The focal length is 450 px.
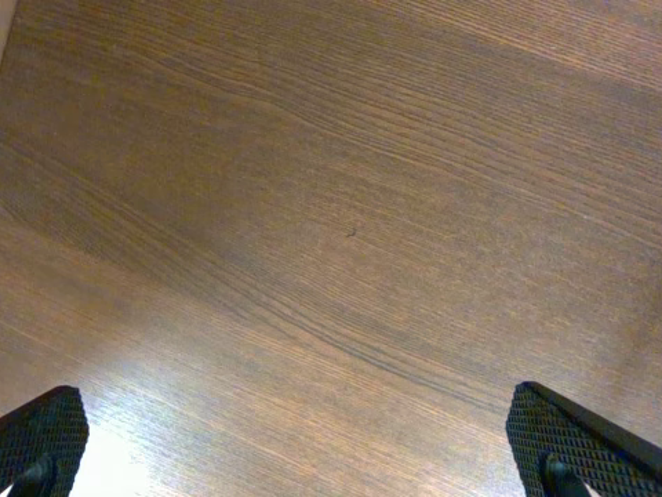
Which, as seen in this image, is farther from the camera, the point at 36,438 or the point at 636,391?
the point at 636,391

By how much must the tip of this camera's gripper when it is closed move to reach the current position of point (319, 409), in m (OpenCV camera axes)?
(-0.003, 0.101, 0.280)

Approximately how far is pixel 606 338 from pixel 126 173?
41.3 cm

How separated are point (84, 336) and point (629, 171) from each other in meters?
0.470

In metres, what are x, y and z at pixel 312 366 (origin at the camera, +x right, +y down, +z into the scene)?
(-0.016, 0.099, 0.374)

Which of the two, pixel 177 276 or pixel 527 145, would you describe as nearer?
pixel 527 145

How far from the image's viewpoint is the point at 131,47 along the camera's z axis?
0.379 m

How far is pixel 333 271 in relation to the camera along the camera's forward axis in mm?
369

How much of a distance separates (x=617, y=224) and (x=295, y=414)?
0.959 ft

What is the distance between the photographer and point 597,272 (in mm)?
350

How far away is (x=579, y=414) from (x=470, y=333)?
0.960 ft

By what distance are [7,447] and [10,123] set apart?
435 millimetres

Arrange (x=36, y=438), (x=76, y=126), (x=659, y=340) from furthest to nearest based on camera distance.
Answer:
(x=76, y=126) > (x=659, y=340) > (x=36, y=438)

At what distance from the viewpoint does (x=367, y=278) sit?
0.367 meters

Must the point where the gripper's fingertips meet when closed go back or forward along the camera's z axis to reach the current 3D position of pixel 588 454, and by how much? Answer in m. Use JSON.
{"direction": "back", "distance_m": 0.022}

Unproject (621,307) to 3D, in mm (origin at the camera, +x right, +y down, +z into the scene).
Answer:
(218, 44, 349)

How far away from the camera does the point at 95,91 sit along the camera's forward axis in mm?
384

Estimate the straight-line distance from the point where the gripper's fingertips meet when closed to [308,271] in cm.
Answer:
27.7

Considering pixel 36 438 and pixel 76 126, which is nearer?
pixel 36 438

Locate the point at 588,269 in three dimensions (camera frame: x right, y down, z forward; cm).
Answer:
(19.4, 1.6, 35.0)

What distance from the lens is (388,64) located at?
35.8cm

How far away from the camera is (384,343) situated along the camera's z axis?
0.368 metres

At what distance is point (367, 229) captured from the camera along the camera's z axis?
0.365 metres

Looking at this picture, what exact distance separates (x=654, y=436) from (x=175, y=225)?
1.354 feet

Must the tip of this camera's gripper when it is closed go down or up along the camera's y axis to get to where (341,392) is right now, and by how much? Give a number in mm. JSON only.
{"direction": "down", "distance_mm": 86}

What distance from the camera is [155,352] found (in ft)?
1.273

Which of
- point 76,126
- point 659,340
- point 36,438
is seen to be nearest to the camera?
point 36,438
